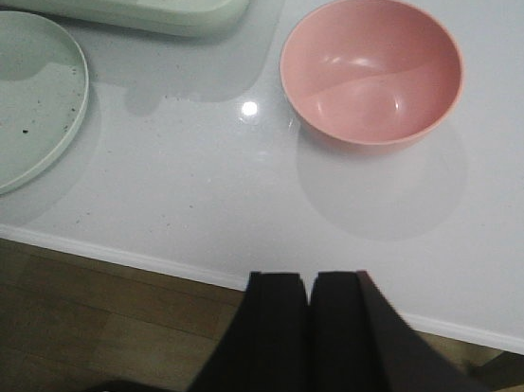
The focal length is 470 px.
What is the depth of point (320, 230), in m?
0.356
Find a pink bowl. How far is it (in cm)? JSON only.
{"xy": [371, 67], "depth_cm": 39.9}
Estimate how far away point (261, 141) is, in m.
0.389
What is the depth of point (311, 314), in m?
0.096
